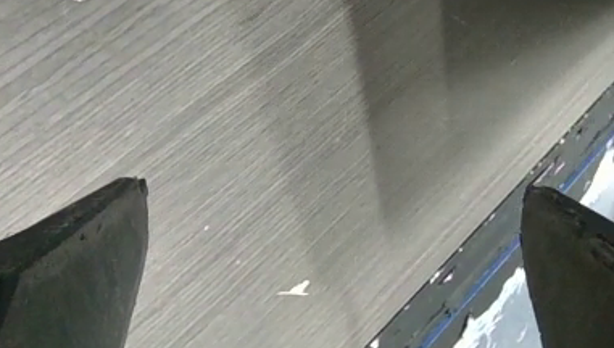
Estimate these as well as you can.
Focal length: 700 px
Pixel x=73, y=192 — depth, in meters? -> approx. 0.213 m
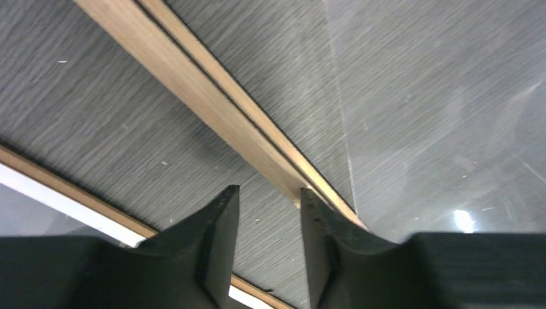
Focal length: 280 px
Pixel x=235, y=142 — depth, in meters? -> approx. 0.127 m
